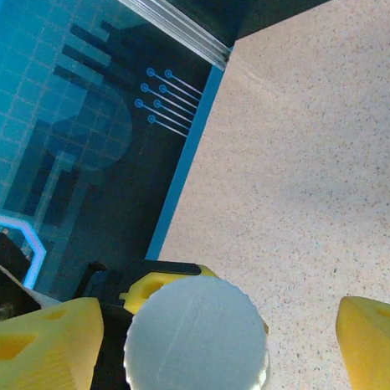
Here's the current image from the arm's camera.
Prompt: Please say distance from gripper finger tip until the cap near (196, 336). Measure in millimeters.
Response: 9 millimeters.

